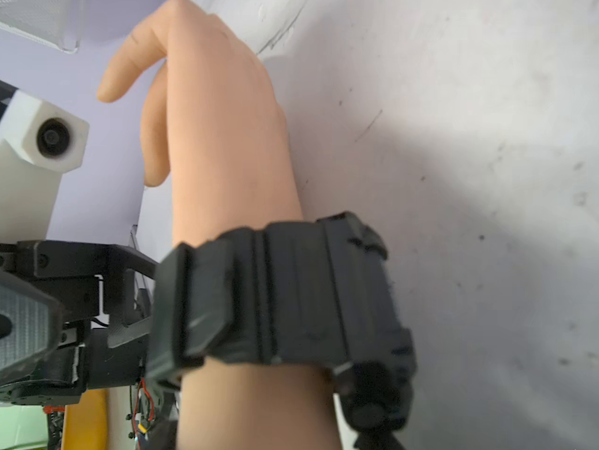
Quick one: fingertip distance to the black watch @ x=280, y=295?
Around 5 cm

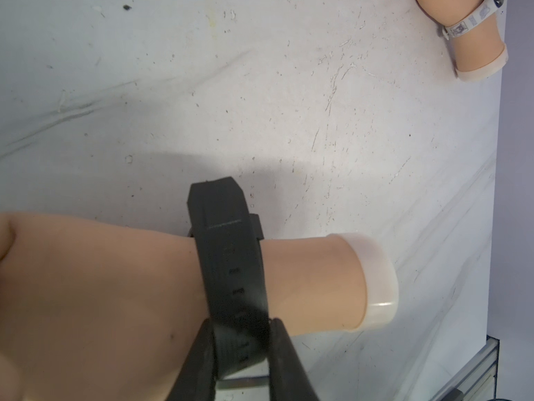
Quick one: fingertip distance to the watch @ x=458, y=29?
Around 40 cm

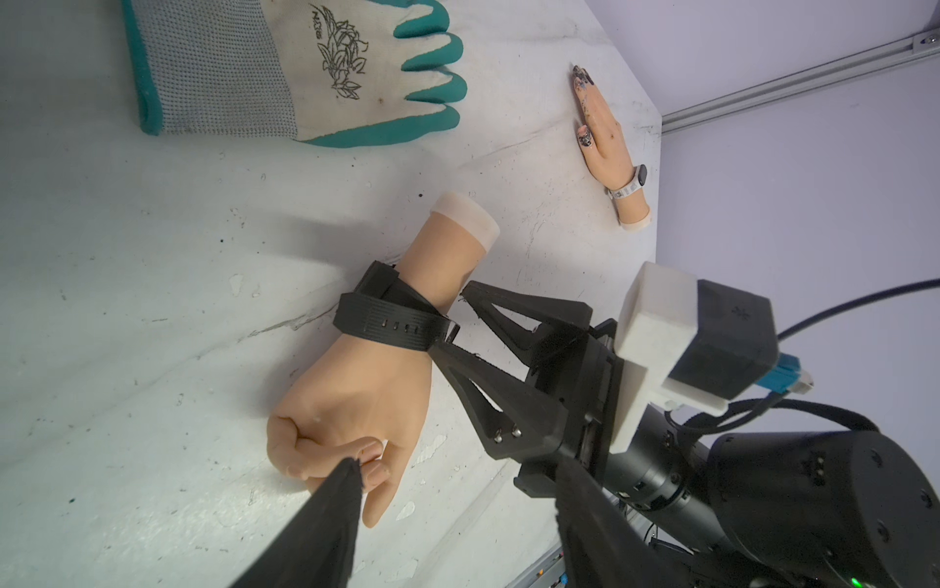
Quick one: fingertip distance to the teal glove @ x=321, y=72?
Around 23 cm

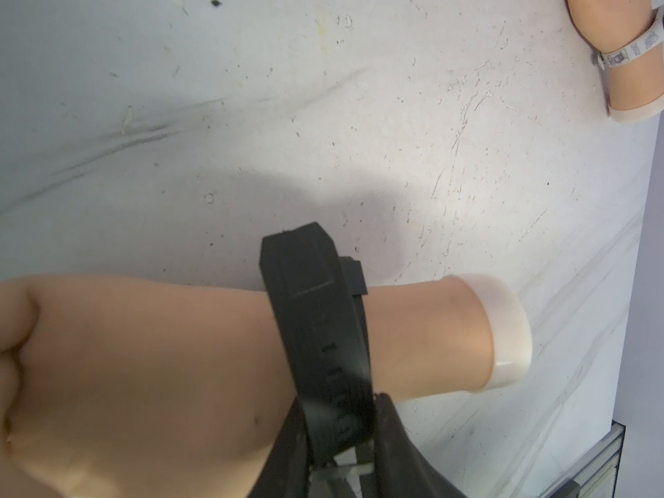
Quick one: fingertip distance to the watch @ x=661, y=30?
Around 40 cm

